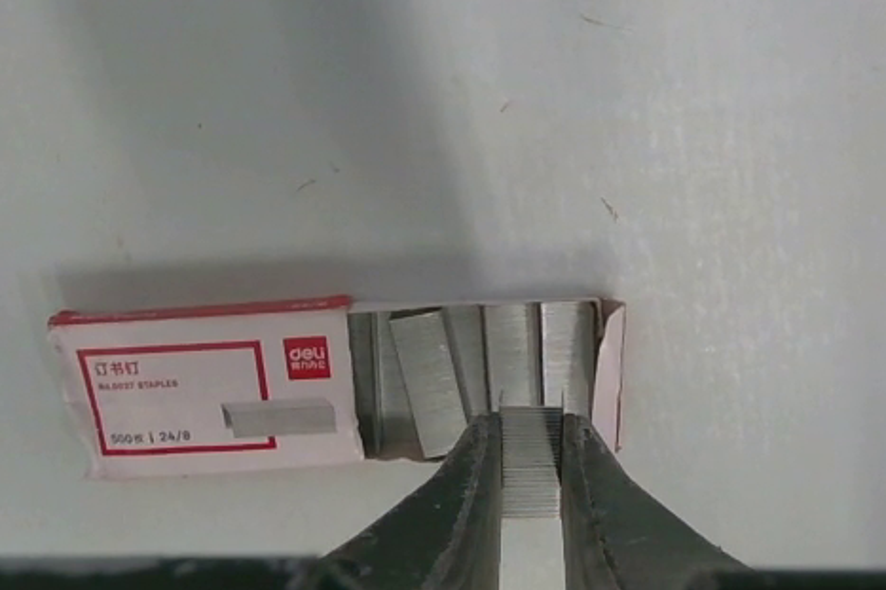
Check whether the width of the red-and-white labelled box at (203, 389) is under 100 millimeters. Return a boolean.
=> true
Let me know the depth of the red-and-white labelled box at (203, 389). Reply in plain English.
=> From where the picture was taken, the red-and-white labelled box at (203, 389) is about 167 millimeters away.
Report the longest visible dimension of the red-and-white labelled box at (203, 389). Reply in plain English.
=> The maximum extent of the red-and-white labelled box at (203, 389) is roughly 66 millimeters.
